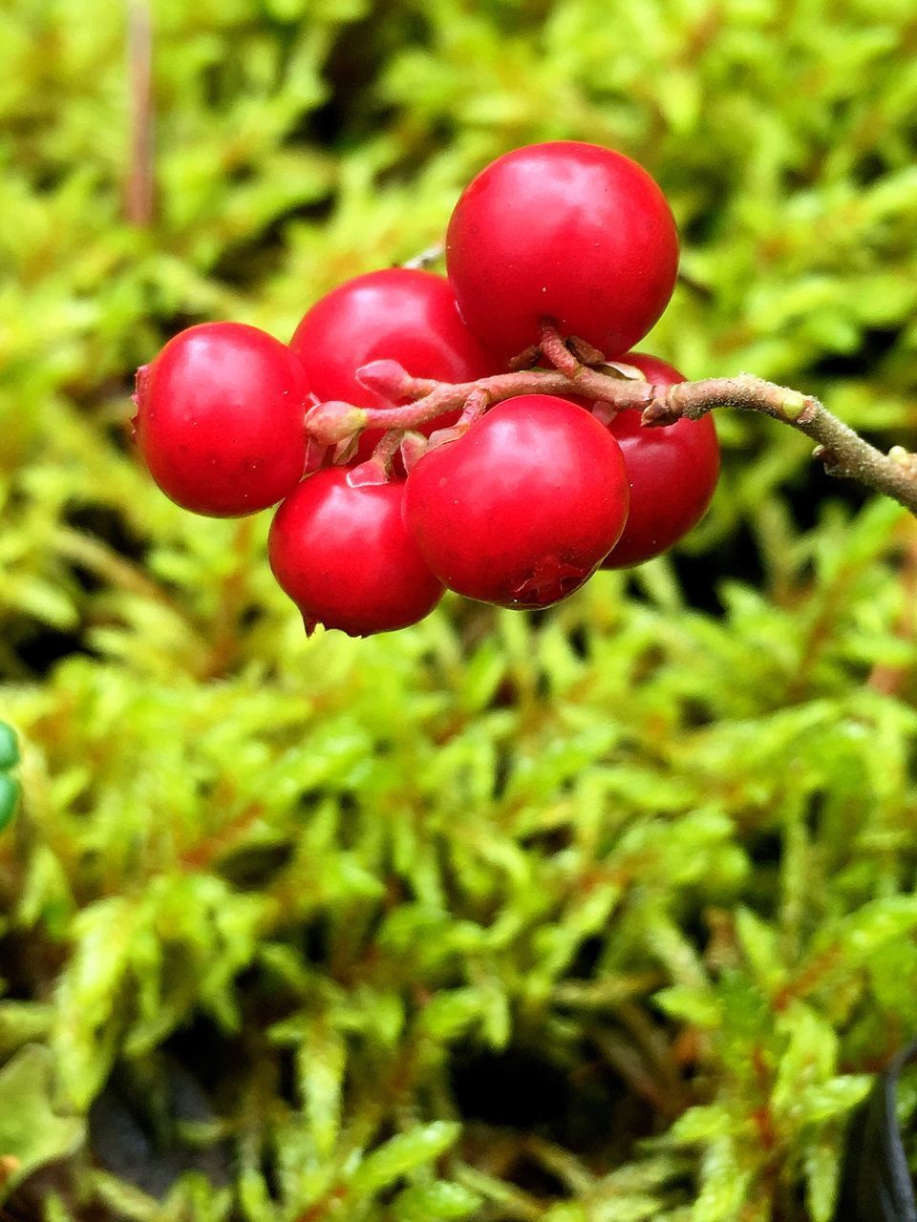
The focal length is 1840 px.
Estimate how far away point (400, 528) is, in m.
0.067
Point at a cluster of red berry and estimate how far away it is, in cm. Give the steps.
Location: (481, 454)
Opposite edges: (188, 509), (668, 298)
Size in the image = √((668 − 188)² + (509 − 298)²) = 524 px
Real size ≈ 1.9 cm
Depth = focal length × real size / size in the image = 1840 × 1.9 / 524 = 6.7 cm
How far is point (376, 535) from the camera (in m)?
0.067
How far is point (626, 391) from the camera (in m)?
0.067
